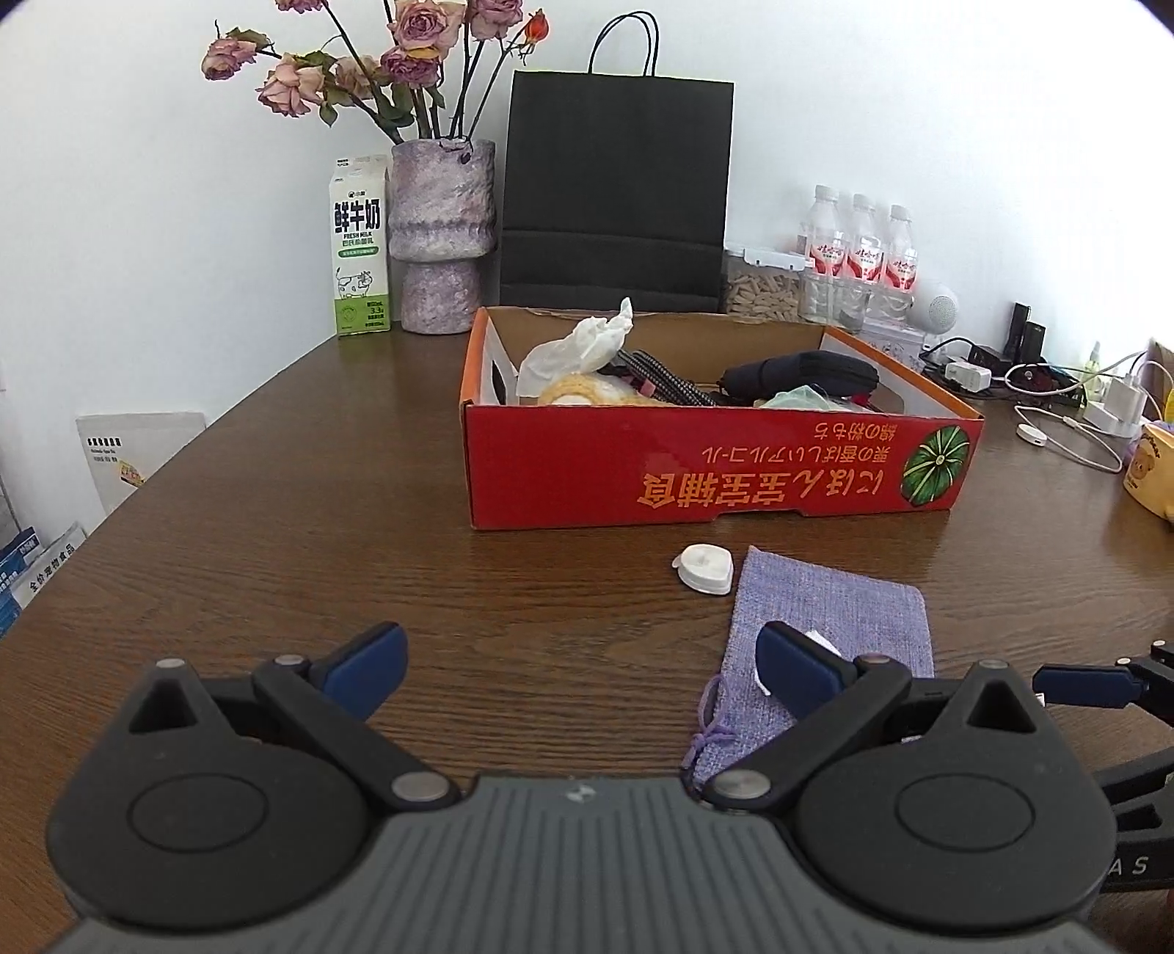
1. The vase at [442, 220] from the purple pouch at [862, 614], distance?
Close to 56.4 cm.
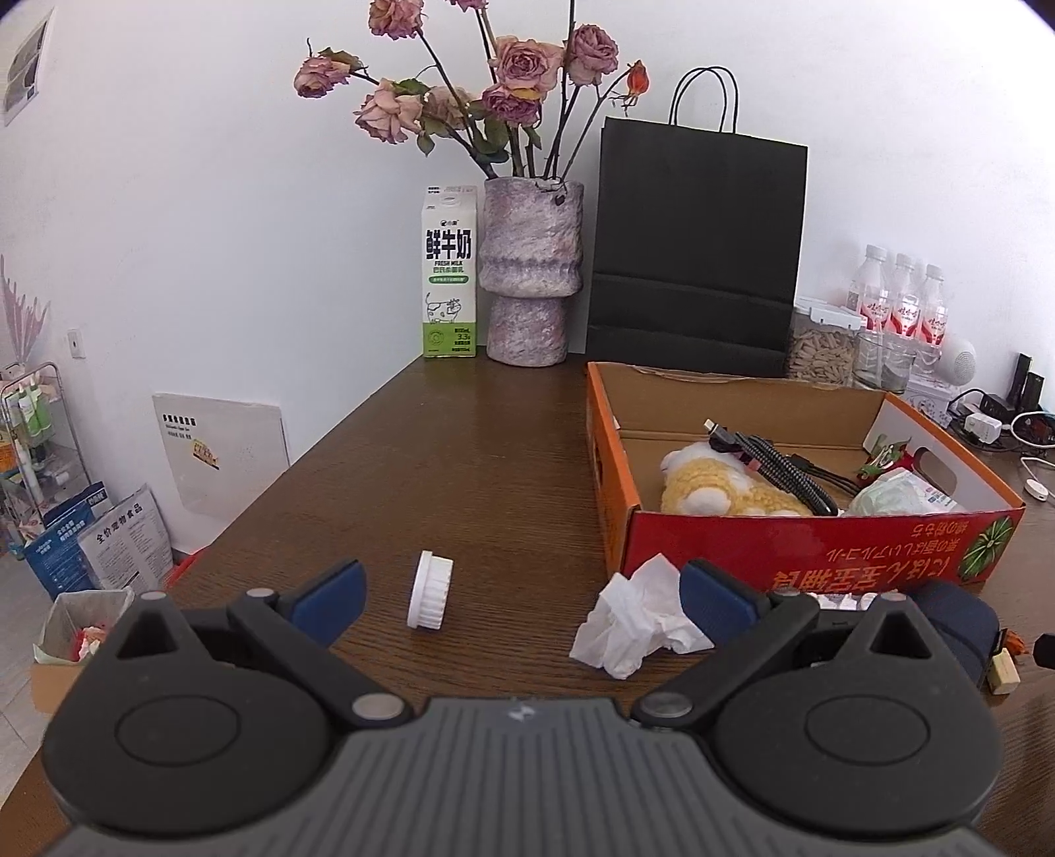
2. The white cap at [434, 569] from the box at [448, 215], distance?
Close to 49.5 cm.
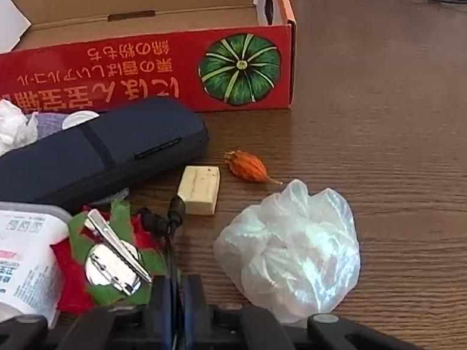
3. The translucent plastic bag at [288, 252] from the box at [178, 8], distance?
Close to 40.0 cm.
